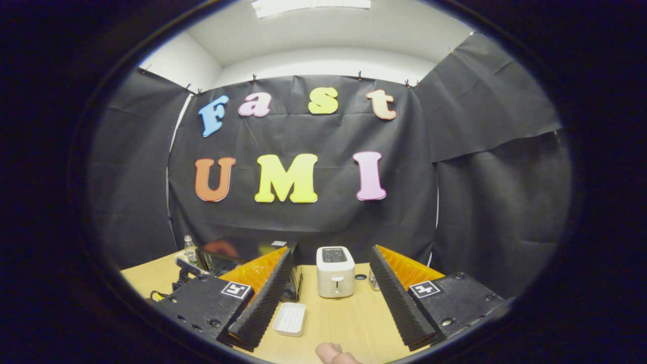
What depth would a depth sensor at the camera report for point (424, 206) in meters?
about 0.843 meters
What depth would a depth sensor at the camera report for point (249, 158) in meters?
about 0.876 meters
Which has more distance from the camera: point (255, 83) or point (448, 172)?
point (255, 83)
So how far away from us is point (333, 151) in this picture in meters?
about 0.904 meters
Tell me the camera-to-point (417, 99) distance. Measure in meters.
about 0.897 meters
